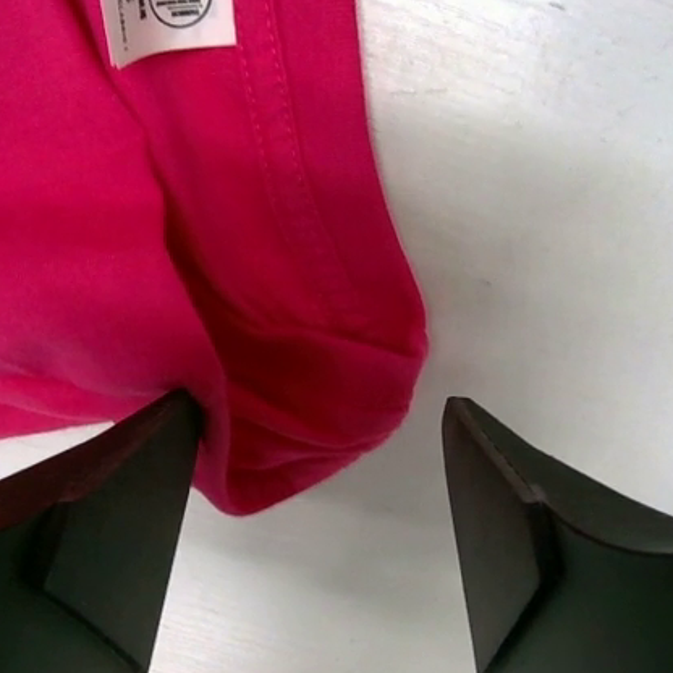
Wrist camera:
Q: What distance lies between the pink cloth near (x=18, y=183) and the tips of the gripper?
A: 89 mm
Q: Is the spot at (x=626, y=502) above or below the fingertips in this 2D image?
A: below
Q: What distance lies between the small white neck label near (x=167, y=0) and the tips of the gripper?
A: 97 mm
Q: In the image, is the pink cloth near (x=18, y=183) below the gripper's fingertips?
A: no
